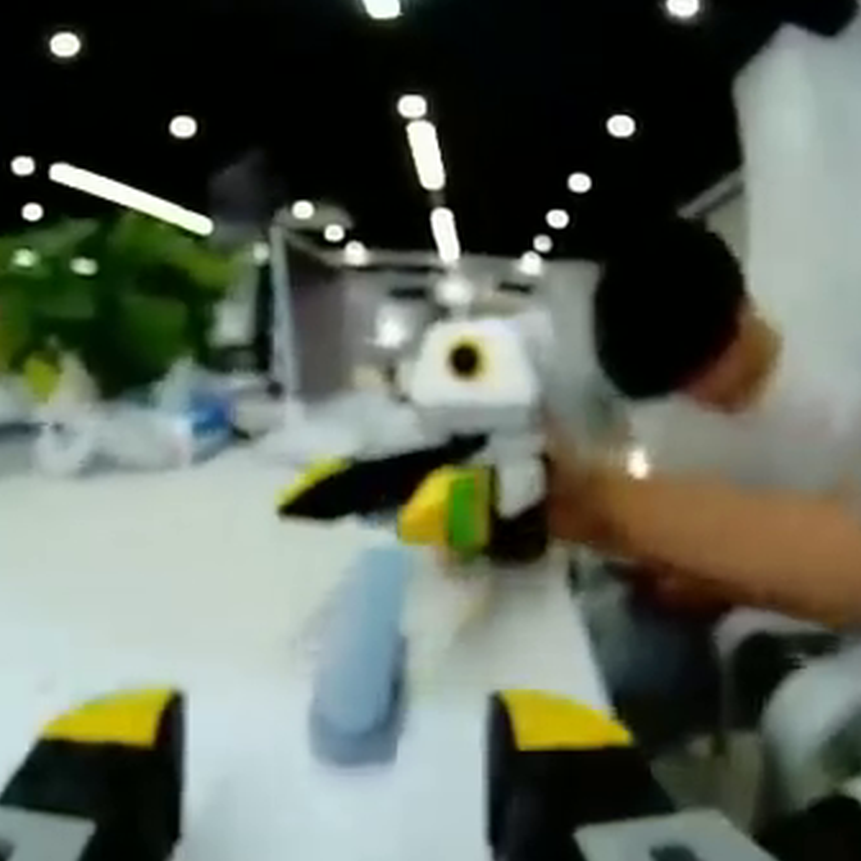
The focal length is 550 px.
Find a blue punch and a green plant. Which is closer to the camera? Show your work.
Blue punch: at (365, 652), depth ≈ 15.1 cm
Green plant: at (119, 293), depth ≈ 48.3 cm
Compare the depths: 15.1 < 48.3
Closer: blue punch
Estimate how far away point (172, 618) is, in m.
0.232
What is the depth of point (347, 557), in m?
0.322
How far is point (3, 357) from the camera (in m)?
0.529
